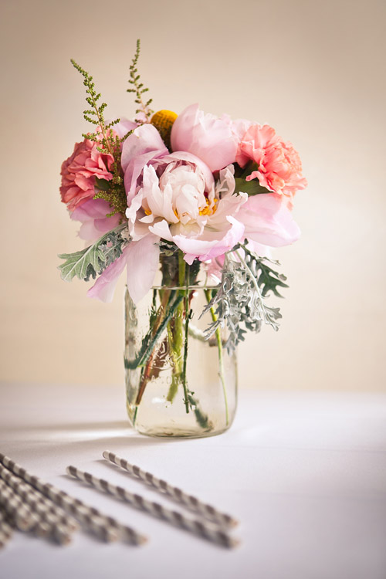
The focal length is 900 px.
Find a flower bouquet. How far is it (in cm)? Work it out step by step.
Pixel: (180, 248)
Endpoints: (137, 47), (195, 433)
Apparent size = √((195 - 137)² + (433 - 47)²) = 390 px
Real size ≈ 30.2 cm
Depth = focal length × real size / apparent size = 900 × 30.2 / 390 = 69.7 cm
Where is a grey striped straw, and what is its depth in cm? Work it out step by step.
Pixel: (157, 509)
Endpoints: (67, 468), (235, 544)
Apparent size = √((235 - 67)² + (544 - 468)²) = 184 px
Real size ≈ 11.4 cm
Depth = focal length × real size / apparent size = 900 × 11.4 / 184 = 55.8 cm
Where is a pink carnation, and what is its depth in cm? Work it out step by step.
Pixel: (83, 173)
Endpoints: (67, 206), (97, 145)
Apparent size = √((97 - 67)² + (206 - 145)²) = 68 px
Real size ≈ 5.2 cm
Depth = focal length × real size / apparent size = 900 × 5.2 / 68 = 68.8 cm
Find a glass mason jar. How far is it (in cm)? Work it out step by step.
Pixel: (178, 360)
Endpoints: (166, 259), (186, 436)
Apparent size = √((186 - 166)² + (436 - 259)²) = 178 px
Real size ≈ 14.3 cm
Depth = focal length × real size / apparent size = 900 × 14.3 / 178 = 72.3 cm
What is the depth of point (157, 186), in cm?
65.6
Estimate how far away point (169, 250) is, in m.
0.70
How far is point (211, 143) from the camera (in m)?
0.68
